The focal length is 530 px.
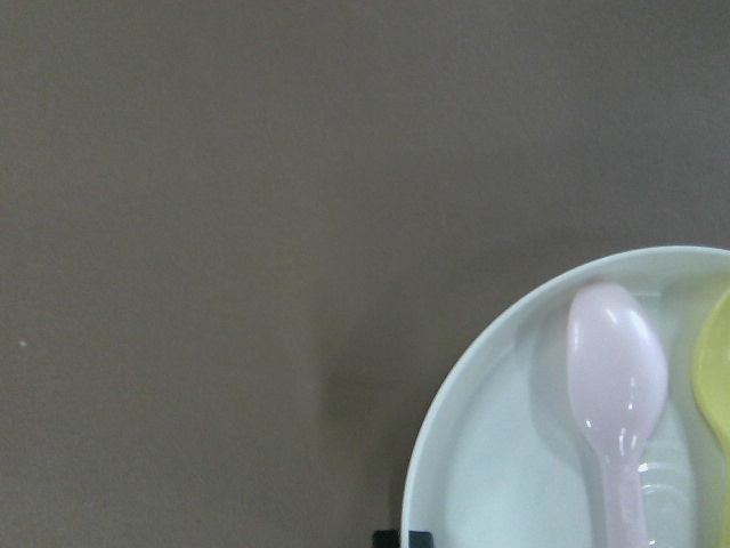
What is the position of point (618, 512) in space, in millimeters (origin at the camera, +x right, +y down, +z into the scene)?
(83, 77, 174)

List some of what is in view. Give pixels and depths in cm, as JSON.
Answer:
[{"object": "plate", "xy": [502, 458], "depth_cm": 16.9}]

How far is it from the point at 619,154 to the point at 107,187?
0.534 feet

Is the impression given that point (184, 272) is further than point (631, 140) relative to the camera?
No

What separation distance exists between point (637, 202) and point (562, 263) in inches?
1.31

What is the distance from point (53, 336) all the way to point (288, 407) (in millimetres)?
70

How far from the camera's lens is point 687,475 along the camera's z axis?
7.00 inches

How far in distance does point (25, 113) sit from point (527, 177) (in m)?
0.153

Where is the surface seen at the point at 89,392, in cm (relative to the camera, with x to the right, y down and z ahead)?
(-8.0, 3.3, 15.3)

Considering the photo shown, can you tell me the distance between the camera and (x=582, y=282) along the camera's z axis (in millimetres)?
169

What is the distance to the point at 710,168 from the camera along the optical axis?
18.4 cm

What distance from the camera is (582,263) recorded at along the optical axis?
17.9cm

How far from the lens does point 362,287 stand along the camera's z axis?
0.164 m

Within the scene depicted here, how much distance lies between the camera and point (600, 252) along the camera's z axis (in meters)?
0.178

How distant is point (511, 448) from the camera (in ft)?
0.557

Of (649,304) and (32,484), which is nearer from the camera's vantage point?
(32,484)

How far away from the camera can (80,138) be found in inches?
6.06

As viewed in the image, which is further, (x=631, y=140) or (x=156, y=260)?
(x=631, y=140)
